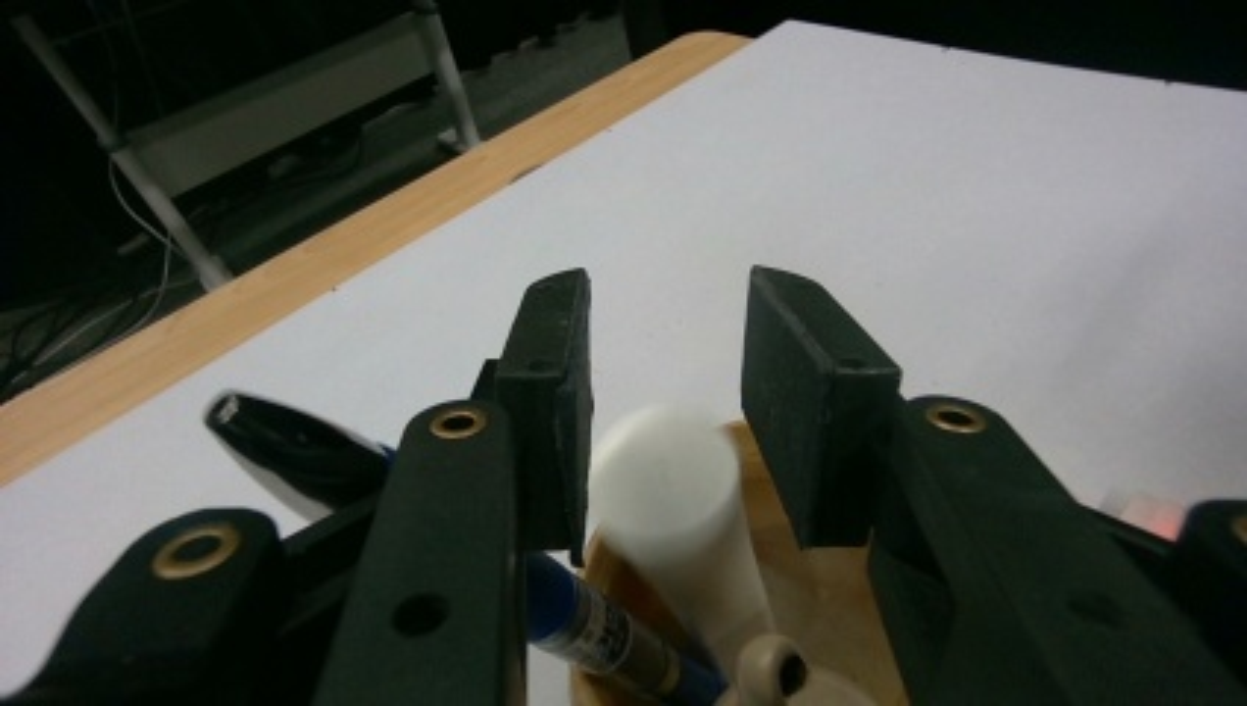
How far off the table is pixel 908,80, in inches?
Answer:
0.0 inches.
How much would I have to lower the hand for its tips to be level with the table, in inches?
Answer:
4.2 inches.
